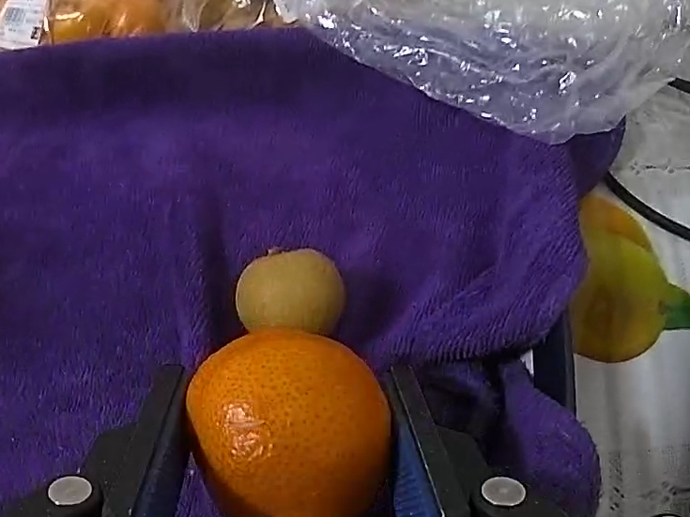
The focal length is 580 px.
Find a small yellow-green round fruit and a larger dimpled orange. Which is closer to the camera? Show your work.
Small yellow-green round fruit: at (289, 292), depth ≈ 13.9 cm
Larger dimpled orange: at (286, 434), depth ≈ 9.1 cm
Compare the depths: 9.1 < 13.9
Closer: larger dimpled orange
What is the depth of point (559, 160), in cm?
14.1
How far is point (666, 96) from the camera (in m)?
0.20
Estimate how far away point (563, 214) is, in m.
0.13
